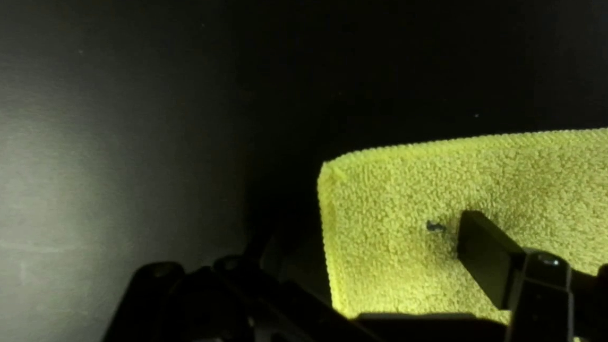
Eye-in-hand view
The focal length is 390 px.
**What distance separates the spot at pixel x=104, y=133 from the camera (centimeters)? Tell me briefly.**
Somewhere near 14.9 centimeters.

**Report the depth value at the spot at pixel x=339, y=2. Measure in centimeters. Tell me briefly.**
Around 14.6 centimeters.

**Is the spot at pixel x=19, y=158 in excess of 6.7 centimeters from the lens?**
Yes.

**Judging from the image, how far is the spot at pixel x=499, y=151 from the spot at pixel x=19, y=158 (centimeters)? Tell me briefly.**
Straight line: 19.0 centimeters.

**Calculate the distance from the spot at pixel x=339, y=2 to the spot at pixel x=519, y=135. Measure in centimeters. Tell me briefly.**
Estimated: 9.1 centimeters.

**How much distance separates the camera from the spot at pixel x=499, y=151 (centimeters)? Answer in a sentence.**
The camera is 16.2 centimeters from the spot at pixel x=499, y=151.

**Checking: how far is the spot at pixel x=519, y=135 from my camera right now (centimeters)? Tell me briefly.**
Maybe 16.2 centimeters.

